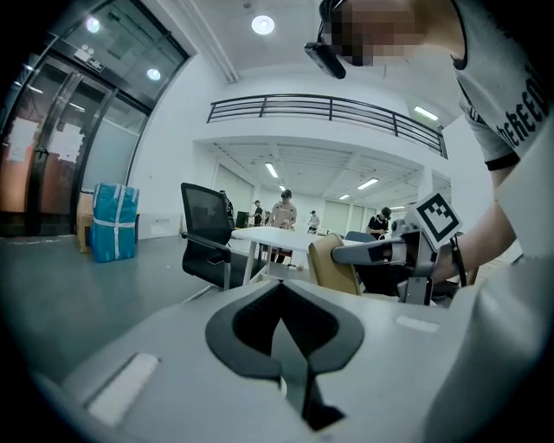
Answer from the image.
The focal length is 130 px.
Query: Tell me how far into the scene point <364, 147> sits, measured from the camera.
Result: 2.01 meters
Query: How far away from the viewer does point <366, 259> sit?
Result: 0.17 meters
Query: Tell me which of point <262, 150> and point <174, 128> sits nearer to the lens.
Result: point <174, 128>
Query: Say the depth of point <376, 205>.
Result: 5.43 meters
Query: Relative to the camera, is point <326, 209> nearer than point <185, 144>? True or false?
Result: false
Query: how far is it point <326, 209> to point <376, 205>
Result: 2.46 meters
